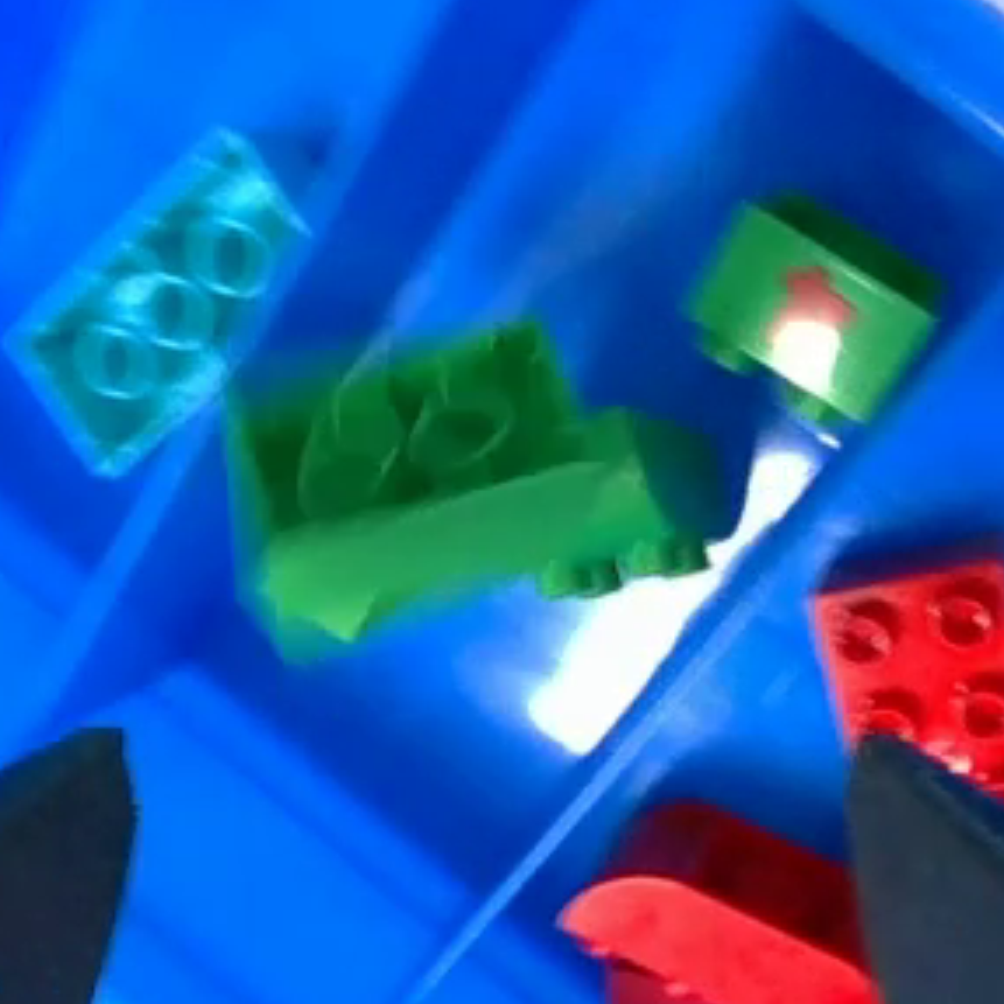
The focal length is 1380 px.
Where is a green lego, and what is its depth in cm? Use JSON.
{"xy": [806, 295], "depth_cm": 19.8}
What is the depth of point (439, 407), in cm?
22.0
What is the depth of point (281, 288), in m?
0.203
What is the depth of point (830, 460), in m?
0.234
